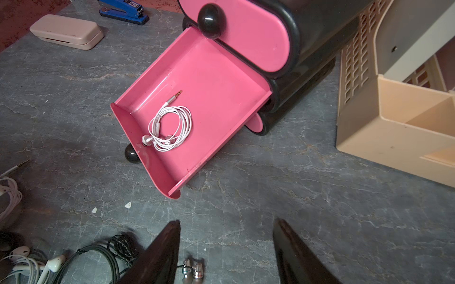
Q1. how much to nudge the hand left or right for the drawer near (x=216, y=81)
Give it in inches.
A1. 0.6 inches to the left.

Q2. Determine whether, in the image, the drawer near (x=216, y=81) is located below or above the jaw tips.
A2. Above.

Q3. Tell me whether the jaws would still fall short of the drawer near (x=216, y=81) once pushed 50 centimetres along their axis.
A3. No.

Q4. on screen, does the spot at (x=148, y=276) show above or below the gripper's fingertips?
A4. Below.

